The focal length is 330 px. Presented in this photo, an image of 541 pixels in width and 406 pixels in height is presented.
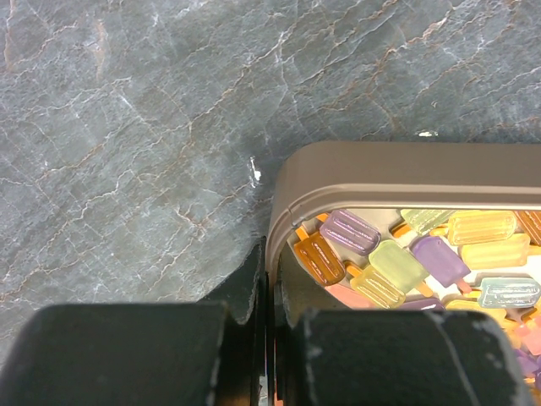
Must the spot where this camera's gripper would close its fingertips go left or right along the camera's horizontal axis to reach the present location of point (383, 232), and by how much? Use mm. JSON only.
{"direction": "right", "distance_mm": 55}

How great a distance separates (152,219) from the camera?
18.8 centimetres

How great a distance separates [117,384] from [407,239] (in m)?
0.159

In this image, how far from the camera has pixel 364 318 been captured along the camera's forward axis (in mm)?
34

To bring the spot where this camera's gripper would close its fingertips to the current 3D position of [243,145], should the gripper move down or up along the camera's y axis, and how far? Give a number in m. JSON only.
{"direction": "up", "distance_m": 0.049}

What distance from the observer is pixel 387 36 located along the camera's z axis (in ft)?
0.513

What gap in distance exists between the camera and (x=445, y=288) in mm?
173

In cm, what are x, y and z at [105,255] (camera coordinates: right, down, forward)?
(-10.1, 3.0, 19.5)

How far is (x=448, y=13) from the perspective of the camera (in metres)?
0.152

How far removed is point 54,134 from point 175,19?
9.1 centimetres

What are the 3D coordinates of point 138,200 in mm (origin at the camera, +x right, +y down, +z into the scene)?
(-77, -2, 185)

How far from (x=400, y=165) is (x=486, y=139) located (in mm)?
65

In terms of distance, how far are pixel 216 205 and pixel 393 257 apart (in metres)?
0.097

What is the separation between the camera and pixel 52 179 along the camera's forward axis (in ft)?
0.611

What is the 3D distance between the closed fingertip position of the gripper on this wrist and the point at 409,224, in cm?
7.0

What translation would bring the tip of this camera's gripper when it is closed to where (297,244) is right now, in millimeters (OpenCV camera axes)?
(12, 2, 16)

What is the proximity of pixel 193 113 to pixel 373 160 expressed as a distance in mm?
94

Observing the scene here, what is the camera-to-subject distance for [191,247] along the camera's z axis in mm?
190

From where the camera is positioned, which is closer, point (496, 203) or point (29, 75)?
point (496, 203)

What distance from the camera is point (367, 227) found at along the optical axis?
0.537 ft

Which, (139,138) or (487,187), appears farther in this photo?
(139,138)

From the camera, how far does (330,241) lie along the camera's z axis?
167 mm

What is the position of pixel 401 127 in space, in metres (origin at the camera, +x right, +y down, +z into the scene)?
(0.064, -0.039, 0.166)

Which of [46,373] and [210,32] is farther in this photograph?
[210,32]

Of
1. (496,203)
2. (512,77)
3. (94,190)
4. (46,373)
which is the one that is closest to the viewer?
(46,373)

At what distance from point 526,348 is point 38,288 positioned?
11.12 inches

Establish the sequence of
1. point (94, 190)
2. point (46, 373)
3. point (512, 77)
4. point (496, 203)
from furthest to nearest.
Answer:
point (94, 190), point (512, 77), point (496, 203), point (46, 373)
